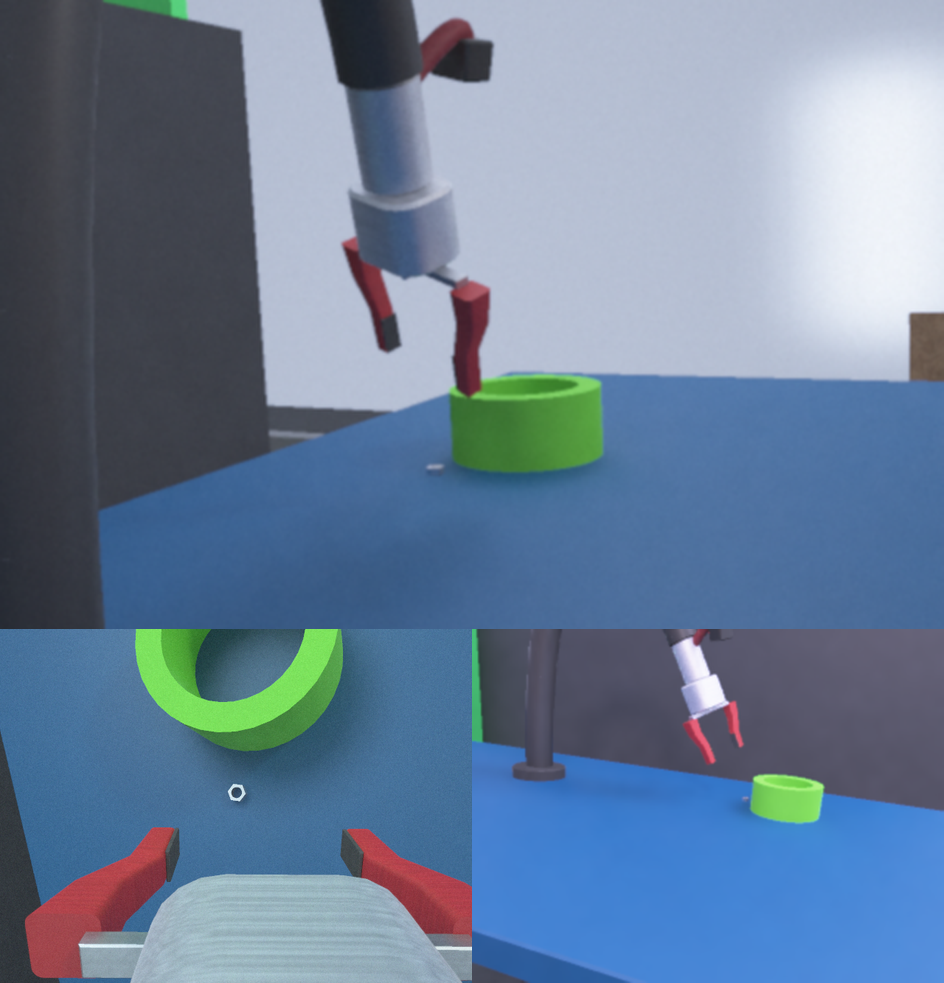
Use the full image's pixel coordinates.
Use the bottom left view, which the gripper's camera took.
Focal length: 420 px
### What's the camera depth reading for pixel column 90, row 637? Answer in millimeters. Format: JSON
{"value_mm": 292}

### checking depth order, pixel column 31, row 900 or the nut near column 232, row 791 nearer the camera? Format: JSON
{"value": "nut near column 232, row 791"}

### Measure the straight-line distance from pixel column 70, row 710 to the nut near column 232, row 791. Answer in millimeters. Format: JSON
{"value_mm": 133}

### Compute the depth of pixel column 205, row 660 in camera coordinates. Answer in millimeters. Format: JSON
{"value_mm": 266}

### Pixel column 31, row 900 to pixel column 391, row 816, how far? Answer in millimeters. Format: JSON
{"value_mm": 702}

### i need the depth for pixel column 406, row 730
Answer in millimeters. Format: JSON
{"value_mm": 229}

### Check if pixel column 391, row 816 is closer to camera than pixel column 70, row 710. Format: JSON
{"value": true}

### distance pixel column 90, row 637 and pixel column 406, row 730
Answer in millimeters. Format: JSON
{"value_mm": 216}

